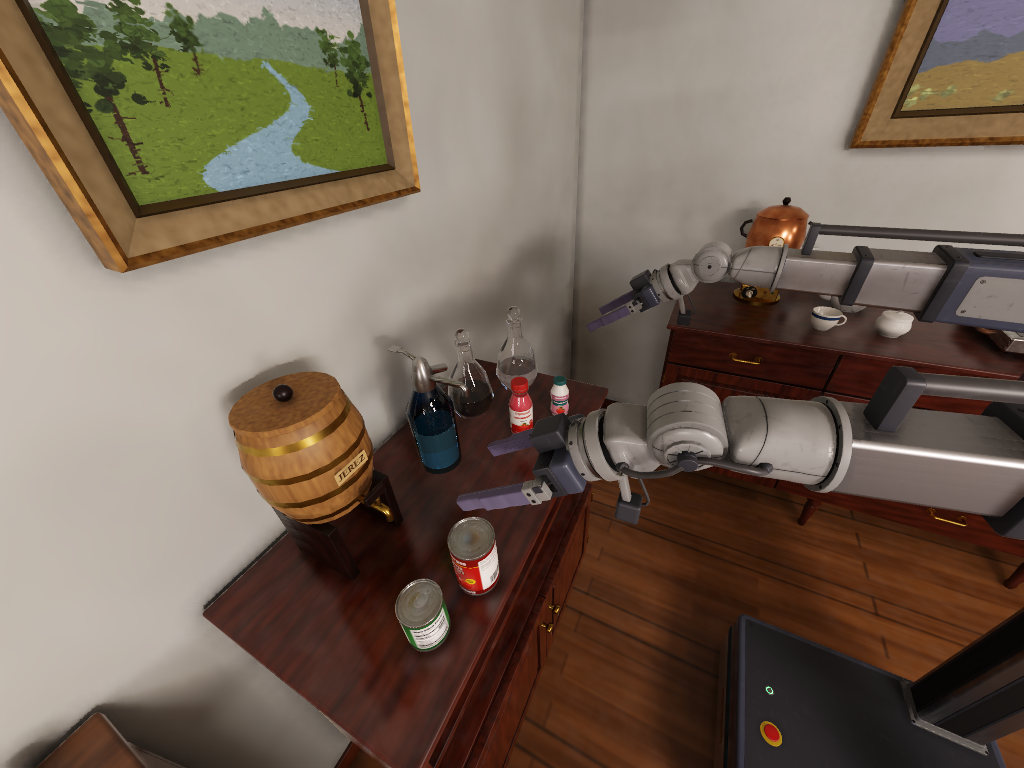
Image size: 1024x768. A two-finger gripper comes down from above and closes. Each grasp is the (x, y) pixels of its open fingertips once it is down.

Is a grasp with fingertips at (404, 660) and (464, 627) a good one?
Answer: No

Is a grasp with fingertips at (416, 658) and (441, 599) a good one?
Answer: No

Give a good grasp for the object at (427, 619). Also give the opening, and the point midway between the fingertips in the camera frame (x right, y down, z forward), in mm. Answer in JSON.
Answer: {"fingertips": [[394, 630], [449, 595]], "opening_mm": 88, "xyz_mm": [-134, 343, 571]}

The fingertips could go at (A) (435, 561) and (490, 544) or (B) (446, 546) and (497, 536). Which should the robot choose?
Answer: B

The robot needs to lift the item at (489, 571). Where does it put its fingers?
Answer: [[445, 557], [500, 542]]

